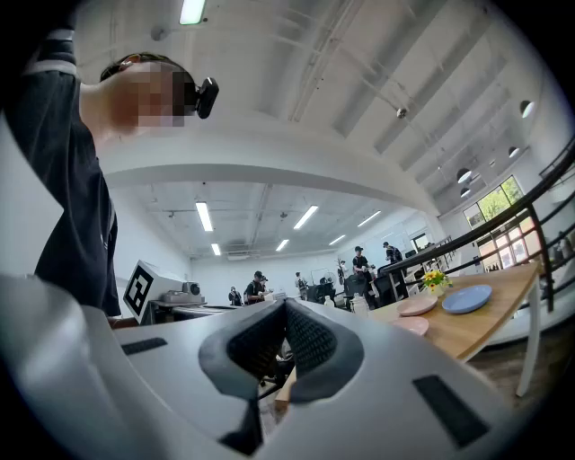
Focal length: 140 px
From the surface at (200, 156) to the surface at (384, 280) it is 2.6 m.
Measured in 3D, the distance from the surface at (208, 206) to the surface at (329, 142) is 3.1 m.
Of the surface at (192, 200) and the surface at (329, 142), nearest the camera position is the surface at (329, 142).
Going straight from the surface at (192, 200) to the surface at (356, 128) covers 4.1 m.
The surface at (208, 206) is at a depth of 3.1 m.
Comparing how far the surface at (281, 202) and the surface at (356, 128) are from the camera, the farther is the surface at (281, 202).
